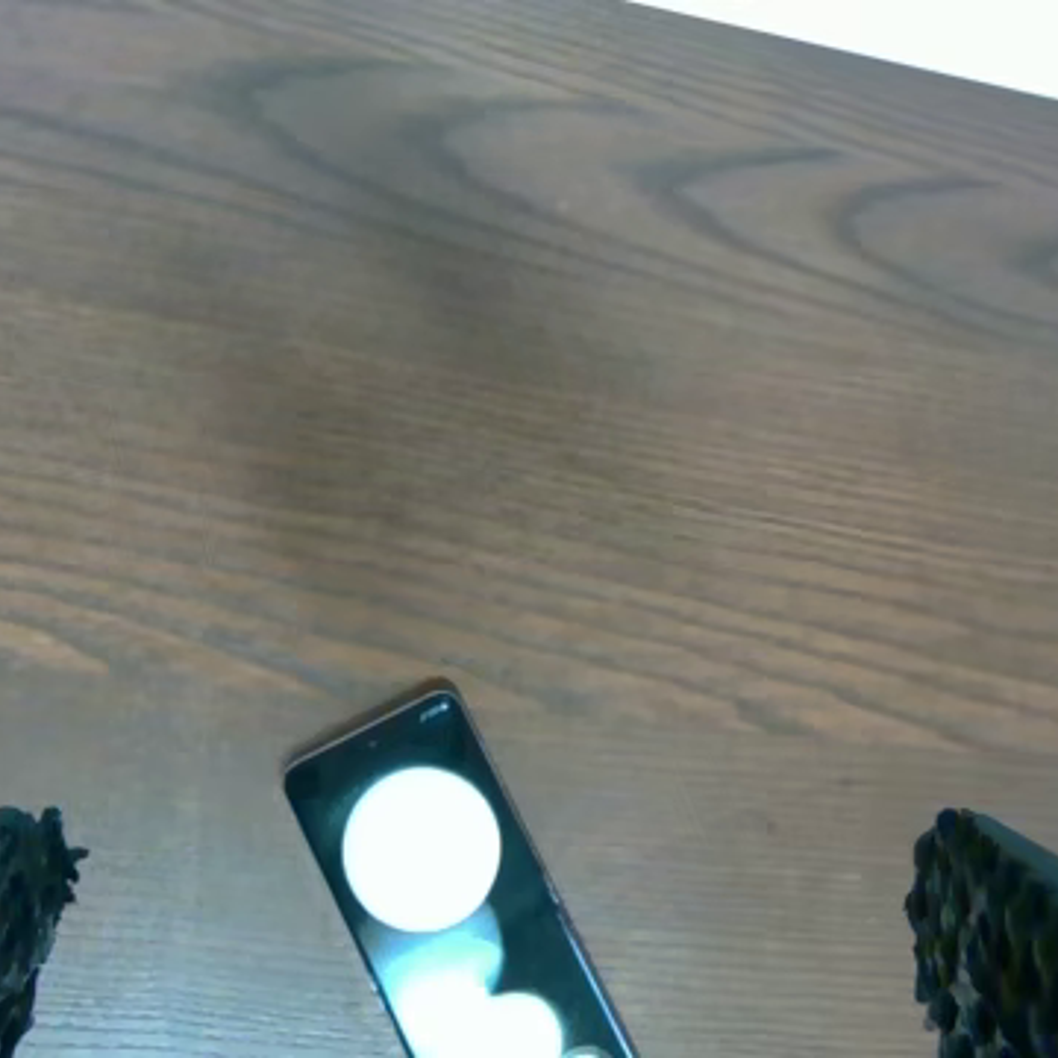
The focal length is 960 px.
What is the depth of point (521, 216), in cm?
42.7
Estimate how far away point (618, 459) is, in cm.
40.3
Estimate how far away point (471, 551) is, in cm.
37.9
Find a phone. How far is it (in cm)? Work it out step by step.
Position in the image: (468, 941)
Edges: (362, 952), (541, 864)
Size in the image = √((541 - 362)² + (952 - 864)²) = 199 px
Physical size ≈ 7.0 cm
Depth = focal length × physical size / size in the image = 960 × 7.0 / 199 = 33.8 cm
